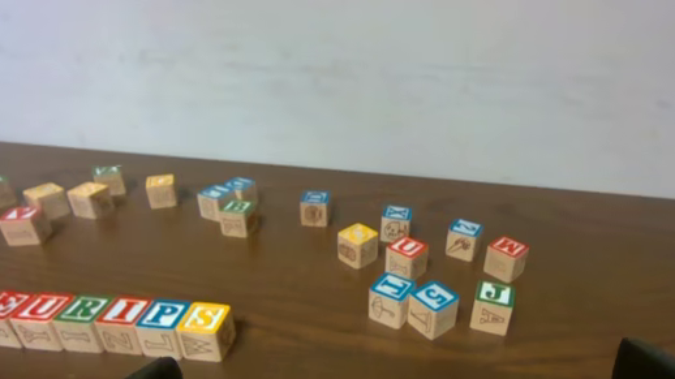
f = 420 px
Which side of the image centre is crowded by the green block at (497, 293), right or left? right
Which of the yellow-topped cube at (357, 236) or the green block at (497, 293) would a right-to-left scan of the image pass over second? the yellow-topped cube
If the photo were a map with north at the top, would the green block at (497, 293) be south of the yellow-topped cube at (357, 236)? yes
